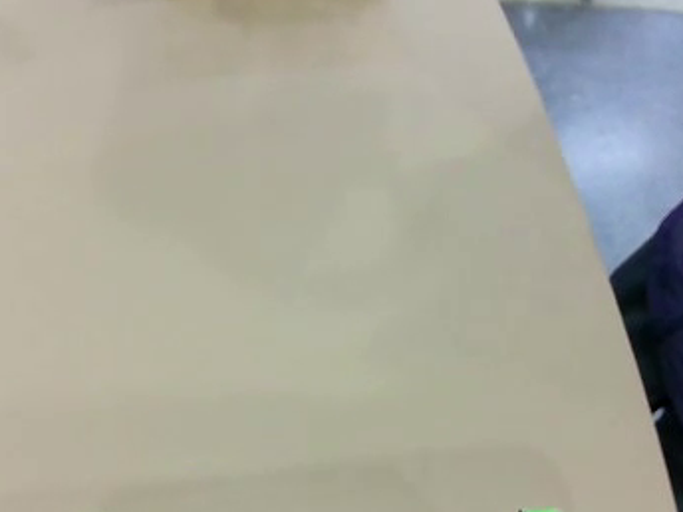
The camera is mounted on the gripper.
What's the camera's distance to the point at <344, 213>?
Maybe 0.594 meters.
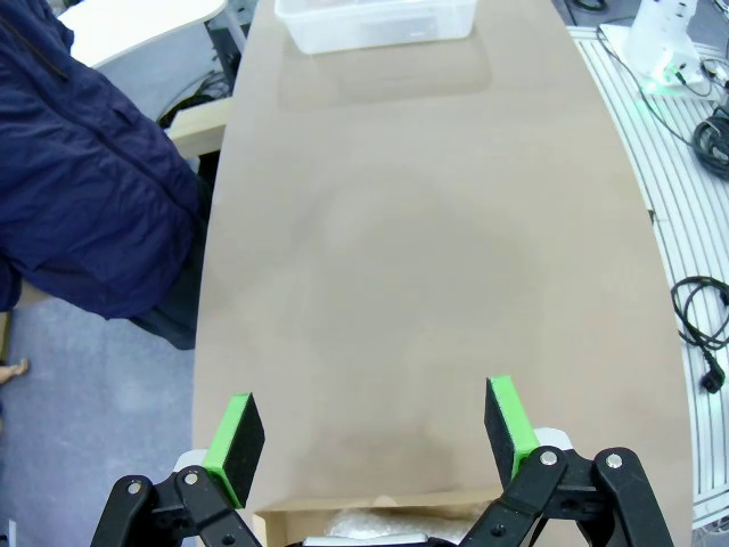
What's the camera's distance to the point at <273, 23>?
Maybe 0.686 meters.
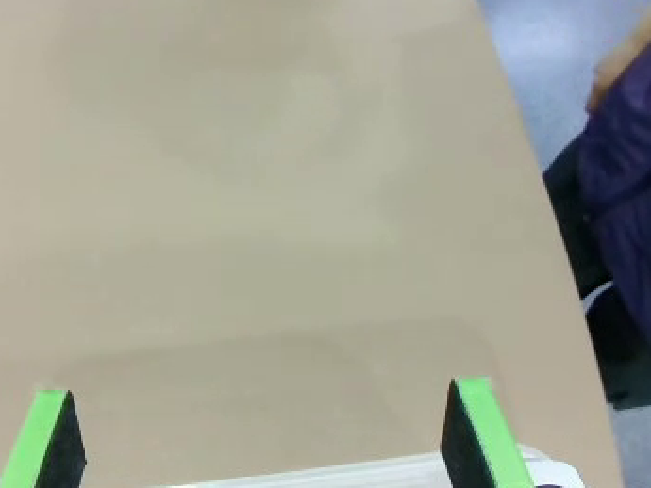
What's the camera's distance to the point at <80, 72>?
Maybe 0.572 meters.
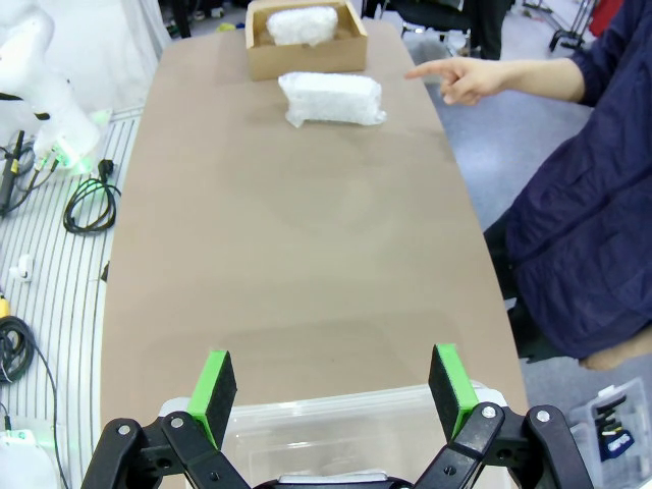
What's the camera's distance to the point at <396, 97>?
Maybe 0.696 meters.
